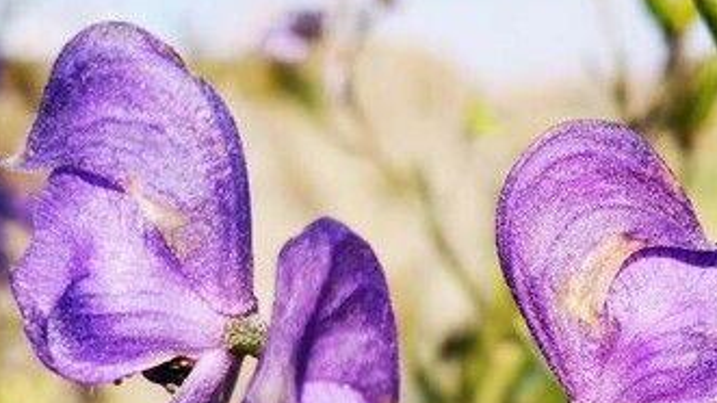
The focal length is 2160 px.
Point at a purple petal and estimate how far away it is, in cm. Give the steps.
Location: (152, 152)
Opposite edges: (70, 42), (252, 308)
Apparent span = √((252 − 70)² + (308 − 42)²) = 322 px
Real span ≈ 2.0 cm
Distance from the camera = focal length × real span ÷ apparent span = 2160 × 2.0 ÷ 322 = 13.4 cm
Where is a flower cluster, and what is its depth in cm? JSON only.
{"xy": [339, 369], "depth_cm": 12.1}
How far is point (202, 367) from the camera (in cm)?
13.0
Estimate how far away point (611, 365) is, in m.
0.128
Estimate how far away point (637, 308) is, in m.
0.128
